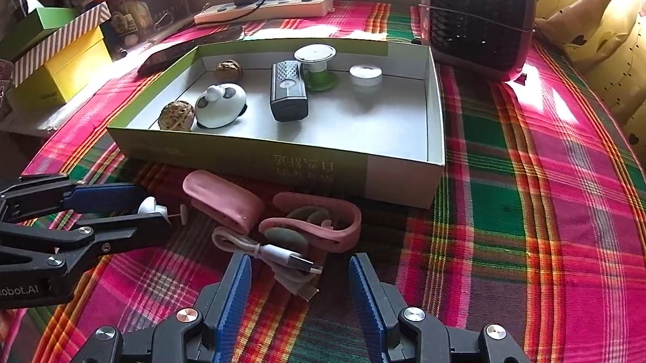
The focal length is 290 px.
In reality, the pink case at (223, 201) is 2 cm wide.
